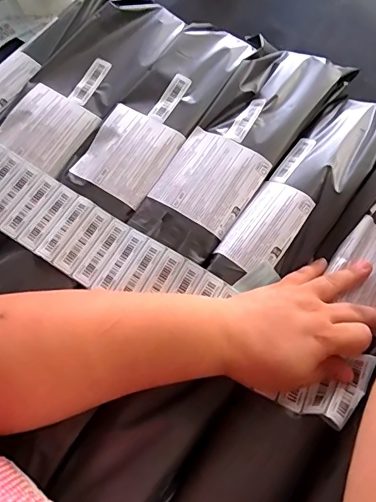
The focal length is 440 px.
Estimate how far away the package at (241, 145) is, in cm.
47.8
